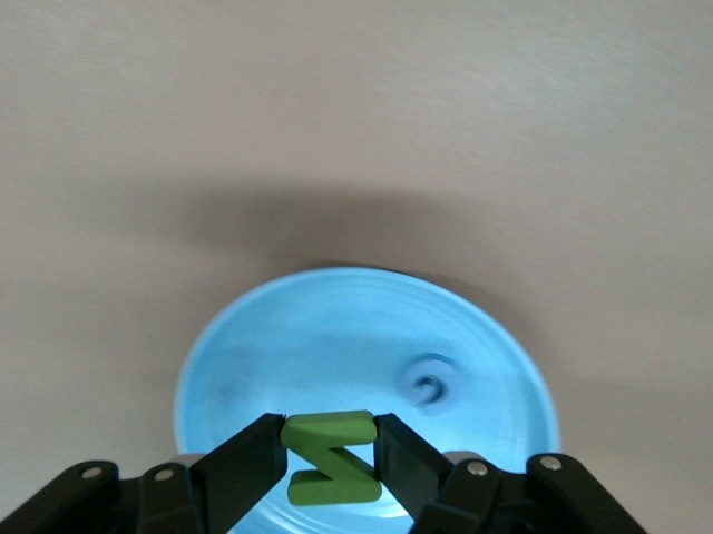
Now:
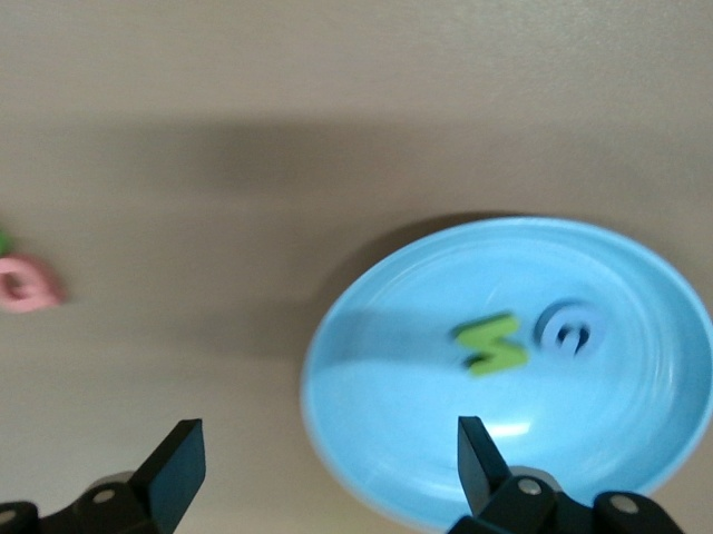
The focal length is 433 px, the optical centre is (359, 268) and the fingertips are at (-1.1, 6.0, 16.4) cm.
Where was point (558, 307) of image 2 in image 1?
[421, 358]
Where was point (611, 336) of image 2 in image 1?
[468, 392]
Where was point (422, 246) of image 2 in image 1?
[290, 284]
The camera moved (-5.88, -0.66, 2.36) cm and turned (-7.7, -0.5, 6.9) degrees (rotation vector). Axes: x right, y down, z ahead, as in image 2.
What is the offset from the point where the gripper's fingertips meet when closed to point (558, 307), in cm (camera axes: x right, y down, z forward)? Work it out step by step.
Same point in image 1: (421, 358)
Lens distortion: small
Corrected for the turn = (421, 358) rotated by (7.7, 0.5, -6.9) degrees = (430, 291)
Shift in x = 430 - 558 = -128 px
Pixels from centre = 430 - 359 = 71 px
Depth = (focal length * move right - pixels from centre * move ahead) / shift = (433 * (-5.88) - 71 * 2.36) / (-128) = (-2546.04 - 167.56) / (-128) = -2713.6 / (-128) = 21.2 cm
Right of the camera ~ 9.9 cm
Down from the camera ~ 1.9 cm
Offset = (right, down, depth) - fingertips = (9.9, 1.9, 21.2) - (-1.1, 6.0, 16.4) = (11.0, -4.1, 4.8) cm
Between the fingers? no
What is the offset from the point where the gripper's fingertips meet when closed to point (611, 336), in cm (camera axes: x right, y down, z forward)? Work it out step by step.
Same point in image 1: (468, 392)
Lens distortion: small
Corrected for the turn = (468, 392) rotated by (7.7, 0.5, -6.9) degrees = (479, 318)
Shift in x = 479 - 611 = -132 px
Pixels from centre = 479 - 359 = 120 px
Depth = (focal length * move right - pixels from centre * move ahead) / shift = (433 * (-5.88) - 120 * 2.36) / (-132) = (-2546.04 - 283.2) / (-132) = -2829.24 / (-132) = 21.4 cm
Right of the camera ~ 12.6 cm
Down from the camera ~ 3.4 cm
Offset = (right, down, depth) - fingertips = (12.6, 3.4, 21.4) - (-1.1, 6.0, 16.4) = (13.7, -2.6, 5.0) cm
Between the fingers? no
